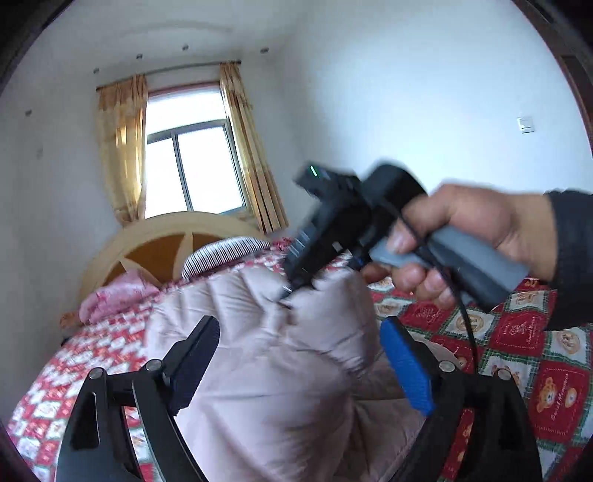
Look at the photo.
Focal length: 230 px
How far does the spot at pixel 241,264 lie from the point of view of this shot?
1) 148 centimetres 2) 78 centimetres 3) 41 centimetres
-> 1)
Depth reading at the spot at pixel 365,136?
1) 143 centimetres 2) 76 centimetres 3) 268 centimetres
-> 1)
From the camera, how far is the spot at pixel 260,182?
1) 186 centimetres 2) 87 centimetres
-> 1)
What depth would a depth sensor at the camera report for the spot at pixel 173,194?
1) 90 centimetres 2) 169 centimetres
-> 2)
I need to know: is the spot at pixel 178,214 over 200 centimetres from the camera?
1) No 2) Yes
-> 1)
